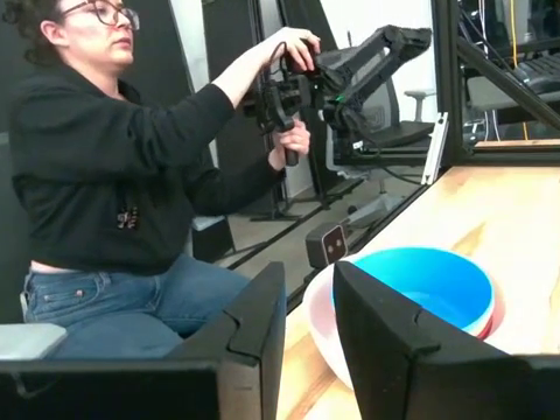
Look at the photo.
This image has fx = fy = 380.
- how far left or right do the fingers have to go to be in line with the blue bowl at (440, 280)
(Unit: inches)
- 5.1 in to the right
- Along the gripper's forward direction, how far do the fingertips have left to the blue bowl at (440, 280)? (Unit: inches)
- 7.6 in
- by how far is the blue bowl at (440, 280) above or below the gripper axis in the wrist cam image
(Unit: inches)
- 4.6 in down
